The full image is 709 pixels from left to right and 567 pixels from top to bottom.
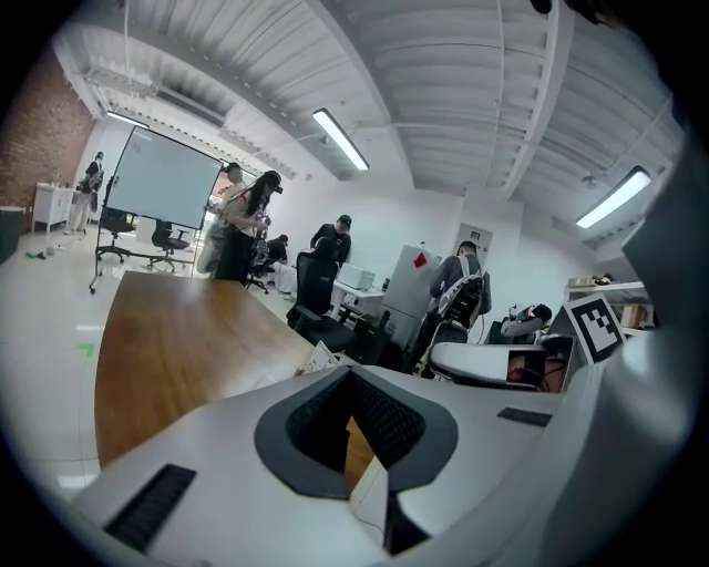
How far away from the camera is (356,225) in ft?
11.248

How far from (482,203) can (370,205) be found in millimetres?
2095

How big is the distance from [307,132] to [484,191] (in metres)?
3.258

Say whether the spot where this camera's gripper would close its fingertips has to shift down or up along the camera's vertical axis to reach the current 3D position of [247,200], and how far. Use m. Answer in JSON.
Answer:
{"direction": "up", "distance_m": 0.793}

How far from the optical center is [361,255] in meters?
3.299

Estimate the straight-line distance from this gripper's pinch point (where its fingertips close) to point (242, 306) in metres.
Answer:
0.741

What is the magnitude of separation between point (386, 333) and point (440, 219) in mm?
2216

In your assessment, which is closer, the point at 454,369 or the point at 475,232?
the point at 454,369

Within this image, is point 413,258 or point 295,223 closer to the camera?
point 413,258

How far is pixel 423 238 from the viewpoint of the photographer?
2.769 meters

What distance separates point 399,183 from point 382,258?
1630 mm

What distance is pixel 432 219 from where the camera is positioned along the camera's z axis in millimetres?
2724

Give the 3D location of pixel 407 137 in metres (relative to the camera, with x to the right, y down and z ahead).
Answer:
(0.816, -2.068, 1.934)

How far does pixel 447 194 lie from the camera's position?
2.633 metres

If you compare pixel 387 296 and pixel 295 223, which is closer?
pixel 387 296

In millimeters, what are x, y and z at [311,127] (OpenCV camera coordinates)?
(-679, -2651, 2280)

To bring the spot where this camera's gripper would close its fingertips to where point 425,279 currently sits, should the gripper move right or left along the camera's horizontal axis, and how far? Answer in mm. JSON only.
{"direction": "right", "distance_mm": 979}

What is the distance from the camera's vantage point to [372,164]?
2982mm

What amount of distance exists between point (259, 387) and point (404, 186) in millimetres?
3667

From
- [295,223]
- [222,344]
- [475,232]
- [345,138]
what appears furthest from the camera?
[295,223]

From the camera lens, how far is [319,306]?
63.98 inches

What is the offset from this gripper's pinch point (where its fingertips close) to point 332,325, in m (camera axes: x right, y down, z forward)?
(-0.181, 0.381, 1.454)

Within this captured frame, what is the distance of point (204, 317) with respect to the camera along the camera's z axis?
465mm

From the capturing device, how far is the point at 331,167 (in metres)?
3.400

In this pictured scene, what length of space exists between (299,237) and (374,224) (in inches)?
78.79

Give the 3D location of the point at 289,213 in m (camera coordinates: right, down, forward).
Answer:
(-1.741, -1.901, 4.429)

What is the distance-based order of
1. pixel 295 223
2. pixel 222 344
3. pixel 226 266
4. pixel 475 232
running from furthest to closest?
pixel 295 223 > pixel 475 232 > pixel 226 266 > pixel 222 344
